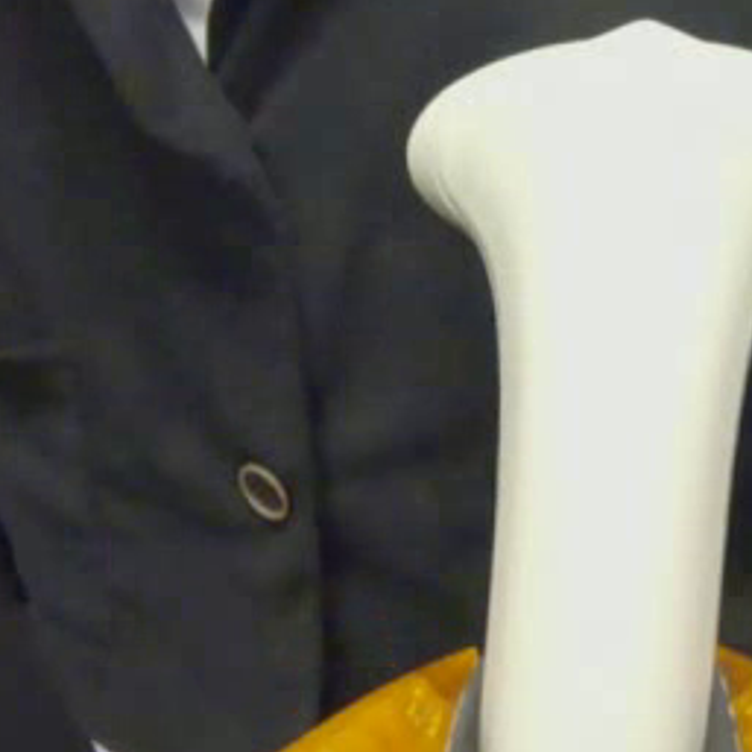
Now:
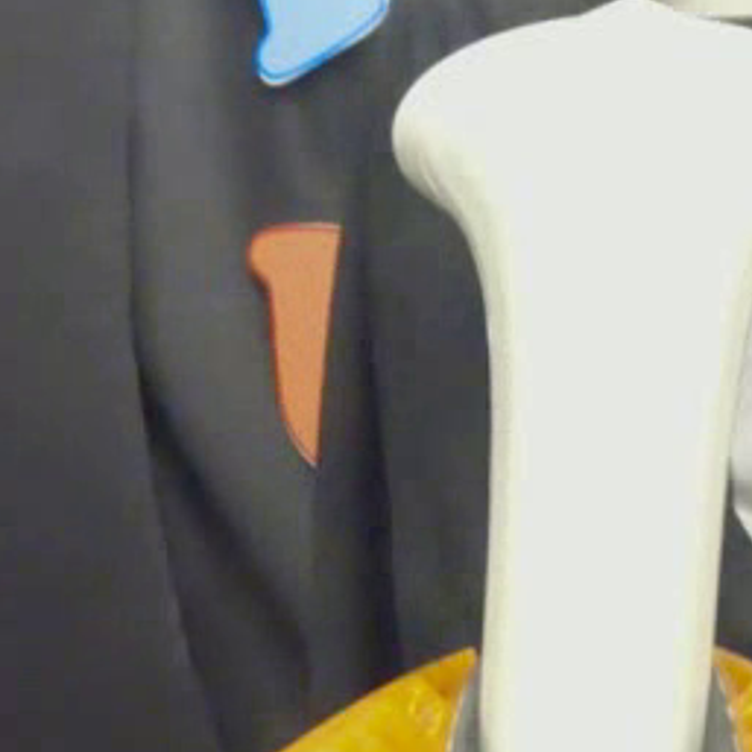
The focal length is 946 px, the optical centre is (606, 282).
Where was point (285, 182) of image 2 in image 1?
out of view
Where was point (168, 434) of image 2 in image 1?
out of view
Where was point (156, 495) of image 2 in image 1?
out of view
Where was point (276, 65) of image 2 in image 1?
out of view
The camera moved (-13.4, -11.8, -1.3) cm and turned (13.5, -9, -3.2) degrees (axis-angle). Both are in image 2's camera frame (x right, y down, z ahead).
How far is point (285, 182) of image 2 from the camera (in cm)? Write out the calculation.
Match in image 1: out of view, so can't triangulate
Depth ≈ 83.6 cm
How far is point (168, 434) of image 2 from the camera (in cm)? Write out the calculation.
Match in image 1: out of view, so can't triangulate
Depth ≈ 84.9 cm
